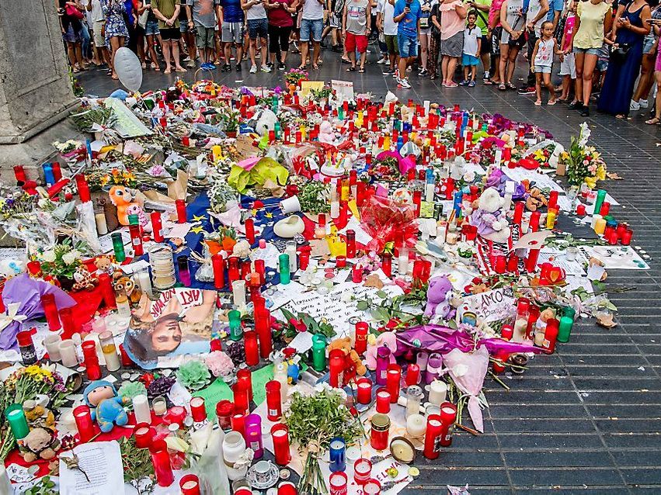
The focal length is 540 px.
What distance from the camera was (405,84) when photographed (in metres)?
10.4

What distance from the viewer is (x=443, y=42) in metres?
10.3

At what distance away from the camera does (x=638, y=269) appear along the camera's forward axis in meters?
4.30

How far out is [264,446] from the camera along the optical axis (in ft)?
8.90

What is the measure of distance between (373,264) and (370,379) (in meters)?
1.32

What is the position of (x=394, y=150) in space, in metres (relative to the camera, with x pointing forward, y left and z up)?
(6.36, -0.76, 1.14)

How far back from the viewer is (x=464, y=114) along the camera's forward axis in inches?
315

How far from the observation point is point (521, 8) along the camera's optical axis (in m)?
9.50

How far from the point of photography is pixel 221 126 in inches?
274

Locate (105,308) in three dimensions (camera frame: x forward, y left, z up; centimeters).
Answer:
(378, 156, -42)

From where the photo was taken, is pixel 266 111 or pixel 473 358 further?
pixel 266 111

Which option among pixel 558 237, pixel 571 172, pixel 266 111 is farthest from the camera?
pixel 266 111

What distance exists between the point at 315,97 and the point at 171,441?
6888mm

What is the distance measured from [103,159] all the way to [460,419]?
14.4 ft

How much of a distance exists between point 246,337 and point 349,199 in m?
2.41

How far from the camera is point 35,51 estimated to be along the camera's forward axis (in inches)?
211

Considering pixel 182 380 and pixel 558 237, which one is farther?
pixel 558 237

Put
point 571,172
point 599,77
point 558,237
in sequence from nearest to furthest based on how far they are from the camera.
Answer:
point 558,237
point 571,172
point 599,77

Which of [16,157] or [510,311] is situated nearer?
[510,311]

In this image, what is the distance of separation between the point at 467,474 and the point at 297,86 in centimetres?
778

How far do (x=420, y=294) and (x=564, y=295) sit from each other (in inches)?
40.0

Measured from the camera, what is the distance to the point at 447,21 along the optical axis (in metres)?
10.0

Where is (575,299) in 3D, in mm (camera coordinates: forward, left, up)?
(3734, -1721, -368)
